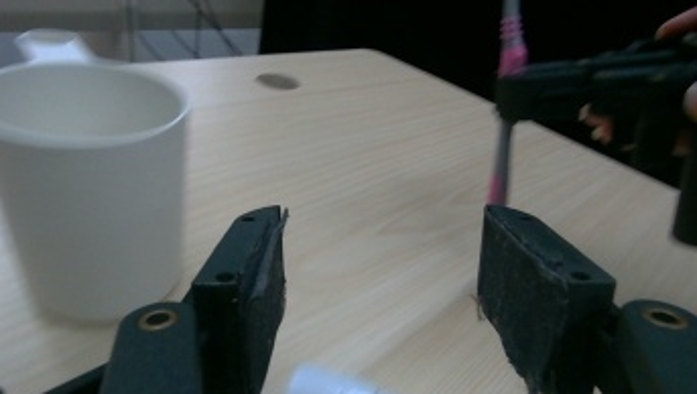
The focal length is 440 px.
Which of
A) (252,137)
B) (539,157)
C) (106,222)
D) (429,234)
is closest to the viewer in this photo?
(106,222)

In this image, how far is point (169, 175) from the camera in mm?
175

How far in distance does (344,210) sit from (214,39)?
5.369 feet

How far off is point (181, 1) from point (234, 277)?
5.630 feet

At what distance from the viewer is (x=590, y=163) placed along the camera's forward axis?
49.0cm

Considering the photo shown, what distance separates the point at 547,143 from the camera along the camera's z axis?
20.29 inches

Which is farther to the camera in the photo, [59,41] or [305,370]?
[59,41]

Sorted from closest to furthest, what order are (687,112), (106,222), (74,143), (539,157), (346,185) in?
(74,143) → (106,222) → (687,112) → (346,185) → (539,157)

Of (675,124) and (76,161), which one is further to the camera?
(675,124)

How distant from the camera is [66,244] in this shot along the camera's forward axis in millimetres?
165

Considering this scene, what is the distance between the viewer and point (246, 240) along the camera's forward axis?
0.267ft

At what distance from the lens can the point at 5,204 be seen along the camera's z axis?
0.523 ft

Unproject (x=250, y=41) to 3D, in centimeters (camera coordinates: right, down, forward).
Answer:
(-39.3, -62.8, 178.7)

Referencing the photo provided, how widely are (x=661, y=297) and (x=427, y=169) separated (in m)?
0.197

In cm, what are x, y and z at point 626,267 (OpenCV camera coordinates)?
(21.0, 5.3, 33.0)

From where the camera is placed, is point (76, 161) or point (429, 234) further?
point (429, 234)

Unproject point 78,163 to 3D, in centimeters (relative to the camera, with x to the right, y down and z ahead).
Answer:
(-9.0, -1.1, 14.6)

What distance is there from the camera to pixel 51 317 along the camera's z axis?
0.626 feet

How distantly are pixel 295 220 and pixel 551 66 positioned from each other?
173 mm

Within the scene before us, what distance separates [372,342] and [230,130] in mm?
233

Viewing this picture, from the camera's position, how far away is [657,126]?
19.5 centimetres

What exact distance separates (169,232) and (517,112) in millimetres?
174

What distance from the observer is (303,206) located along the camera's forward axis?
0.305 m
